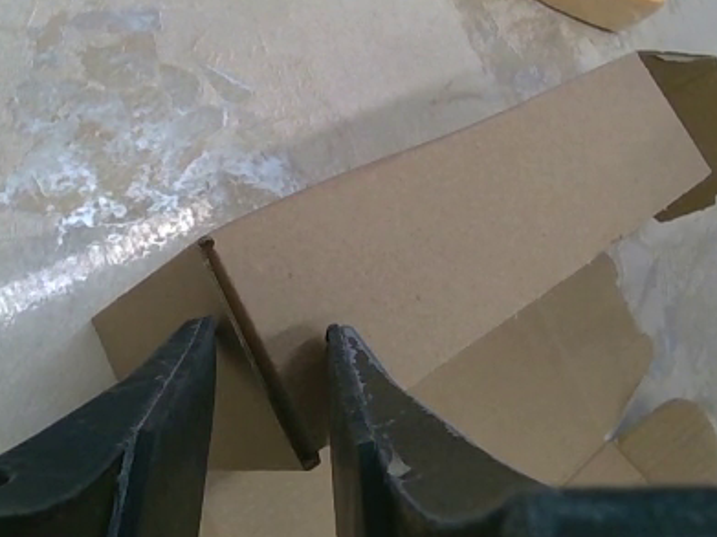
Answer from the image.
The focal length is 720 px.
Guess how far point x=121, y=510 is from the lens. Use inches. around 2.9 in
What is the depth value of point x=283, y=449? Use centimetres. around 14.5 cm
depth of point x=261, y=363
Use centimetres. around 14.2 cm
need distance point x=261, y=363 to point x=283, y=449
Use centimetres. around 1.8 cm
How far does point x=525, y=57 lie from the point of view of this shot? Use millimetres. around 359 mm
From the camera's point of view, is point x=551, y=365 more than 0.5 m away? no
